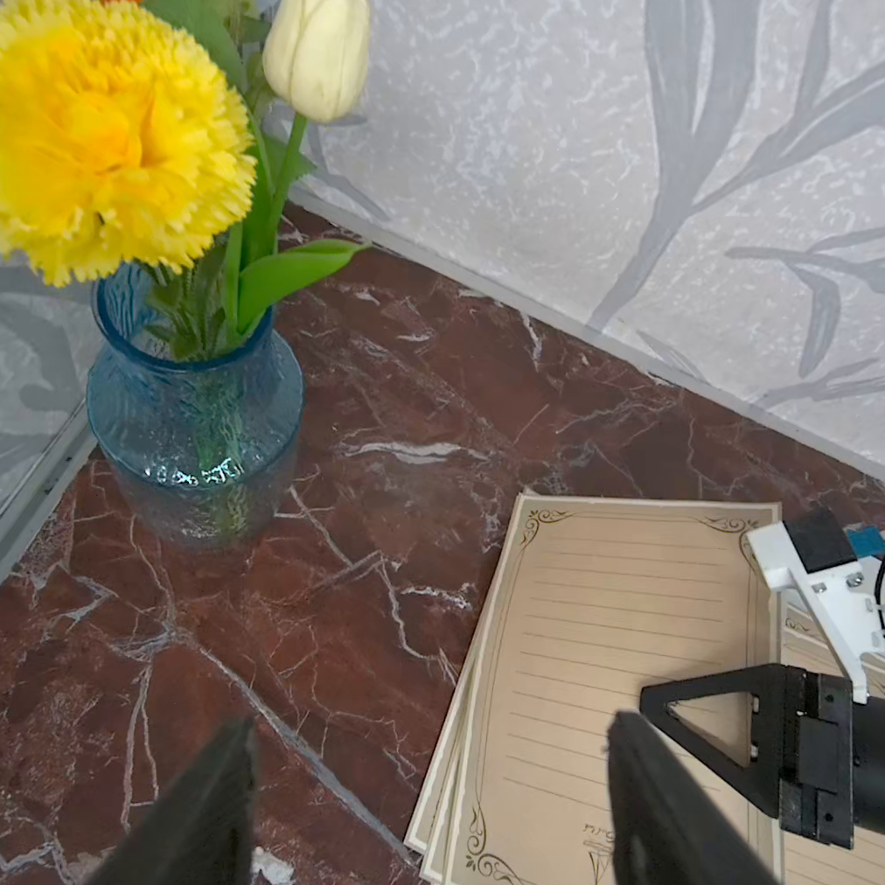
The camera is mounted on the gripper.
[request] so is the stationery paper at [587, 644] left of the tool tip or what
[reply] No.
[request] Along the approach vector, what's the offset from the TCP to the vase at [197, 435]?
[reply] About 21.1 cm along the axis.
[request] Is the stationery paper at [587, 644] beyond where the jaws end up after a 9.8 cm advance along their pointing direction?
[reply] Yes.
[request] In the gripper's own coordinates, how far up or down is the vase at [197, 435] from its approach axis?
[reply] In the end effector's frame, the vertical correction needed to align with the vase at [197, 435] is 6.3 cm down.
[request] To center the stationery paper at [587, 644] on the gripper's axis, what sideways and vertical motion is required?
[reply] Move the gripper 10.3 cm right and 21.9 cm down.
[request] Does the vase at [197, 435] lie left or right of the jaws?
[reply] I'd say left.
